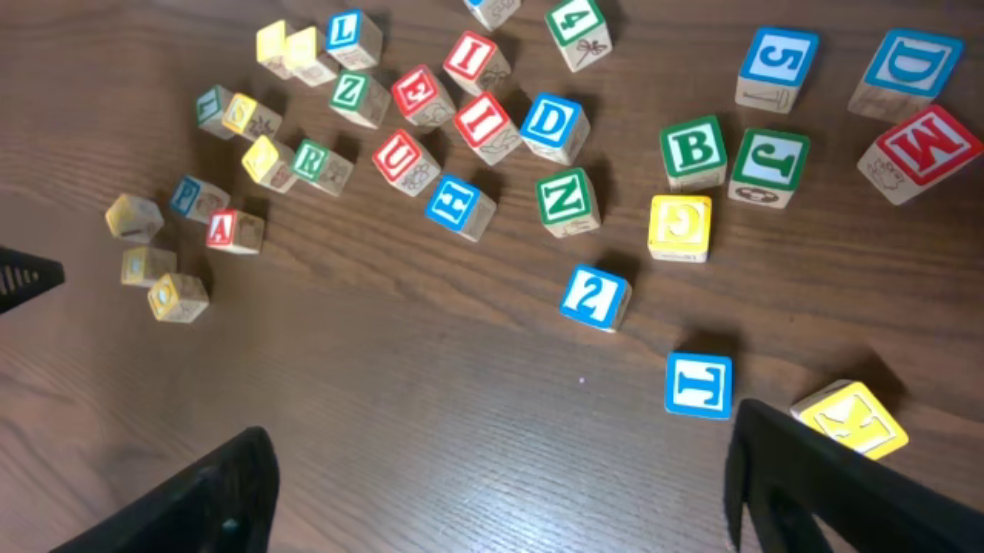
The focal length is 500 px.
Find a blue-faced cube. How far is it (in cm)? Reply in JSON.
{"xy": [698, 374], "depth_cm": 24.7}
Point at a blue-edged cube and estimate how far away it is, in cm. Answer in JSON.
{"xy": [600, 291], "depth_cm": 27.3}
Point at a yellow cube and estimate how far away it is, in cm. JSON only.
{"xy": [681, 212], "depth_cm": 26.3}
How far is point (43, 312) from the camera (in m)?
0.525
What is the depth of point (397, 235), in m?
0.367
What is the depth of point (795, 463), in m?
0.075
